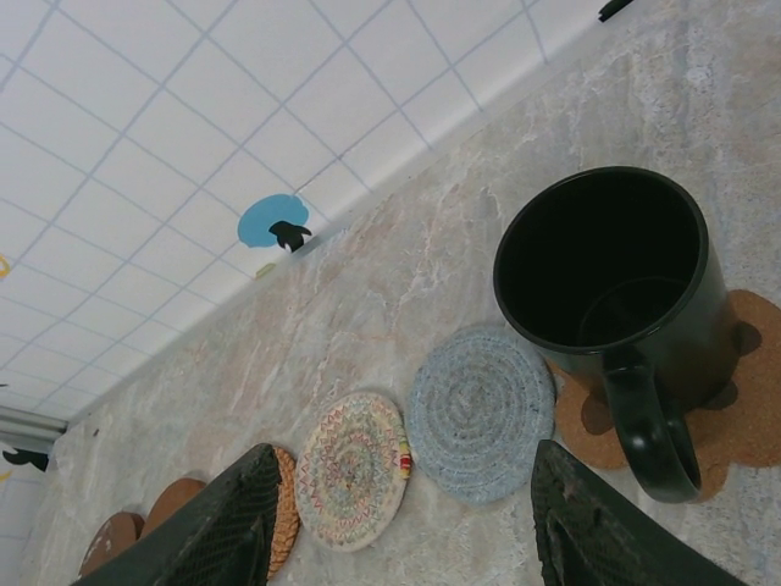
whats the distance to the cork coaster @ (x=736, y=427) from the gripper fingers
In metres, please. Format: JSON
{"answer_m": 0.189}
How far is the blue-grey coaster @ (x=481, y=399) in front of your fingers, counting only the gripper's forward direction in metres? Format: JSON
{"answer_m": 0.167}
I'm aiming for the black cup: left or right from here? Format: JSON
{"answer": "right"}
